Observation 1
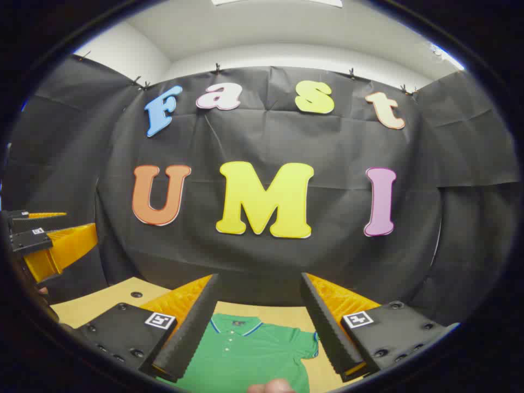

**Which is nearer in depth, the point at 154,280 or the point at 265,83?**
The point at 154,280.

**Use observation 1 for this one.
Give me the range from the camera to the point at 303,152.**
Approximately 659 mm.

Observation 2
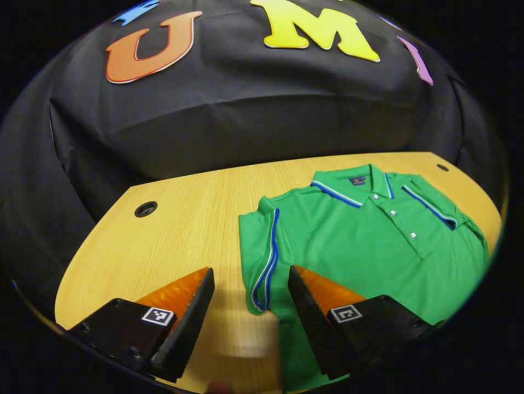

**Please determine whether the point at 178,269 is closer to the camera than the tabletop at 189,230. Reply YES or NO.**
YES.

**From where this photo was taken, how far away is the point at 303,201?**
Approximately 250 mm.

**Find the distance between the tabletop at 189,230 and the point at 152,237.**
Approximately 59 mm.

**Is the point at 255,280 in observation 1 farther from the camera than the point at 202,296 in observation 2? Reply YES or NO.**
YES.

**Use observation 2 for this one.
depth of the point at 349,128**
Approximately 376 mm.

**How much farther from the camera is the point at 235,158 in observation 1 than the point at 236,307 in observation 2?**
551 mm.

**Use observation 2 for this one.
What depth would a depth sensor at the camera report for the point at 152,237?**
Approximately 206 mm.

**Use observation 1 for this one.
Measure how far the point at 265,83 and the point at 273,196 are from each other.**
Approximately 681 mm.

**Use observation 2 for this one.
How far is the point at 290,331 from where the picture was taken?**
Approximately 101 mm.

